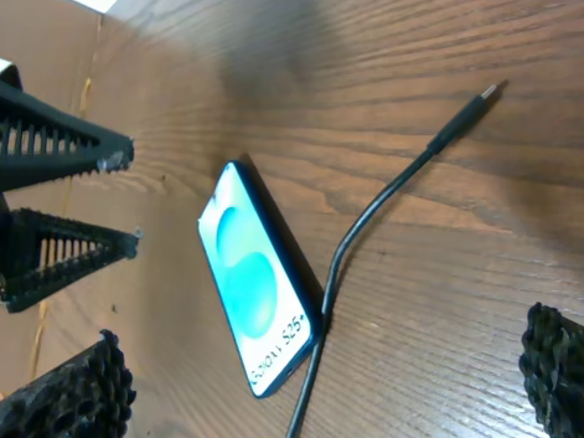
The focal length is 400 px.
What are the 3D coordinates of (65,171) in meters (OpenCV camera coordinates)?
(-0.103, -0.021, 0.186)

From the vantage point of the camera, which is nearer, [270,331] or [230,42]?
[270,331]

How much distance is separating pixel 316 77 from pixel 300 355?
0.565ft

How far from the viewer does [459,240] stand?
6.65 inches

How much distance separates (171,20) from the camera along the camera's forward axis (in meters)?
0.498

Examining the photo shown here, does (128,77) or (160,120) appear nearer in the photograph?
(160,120)

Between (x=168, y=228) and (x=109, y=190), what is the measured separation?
0.771ft

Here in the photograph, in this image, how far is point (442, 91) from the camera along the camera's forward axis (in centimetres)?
18.6

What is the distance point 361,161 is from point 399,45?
0.213 feet

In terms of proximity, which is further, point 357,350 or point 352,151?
point 352,151

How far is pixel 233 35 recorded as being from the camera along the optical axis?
36.0cm

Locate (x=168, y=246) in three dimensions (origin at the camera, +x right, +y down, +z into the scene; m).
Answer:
(-0.122, 0.027, 0.403)

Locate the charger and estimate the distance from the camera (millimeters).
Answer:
[355, 227], 206 millimeters

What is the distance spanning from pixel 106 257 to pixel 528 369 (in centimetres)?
25.5

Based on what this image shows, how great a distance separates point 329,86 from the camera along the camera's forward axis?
0.250m

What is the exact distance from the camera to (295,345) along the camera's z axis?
223mm

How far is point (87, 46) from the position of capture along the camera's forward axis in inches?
32.48

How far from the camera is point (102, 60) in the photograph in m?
0.769
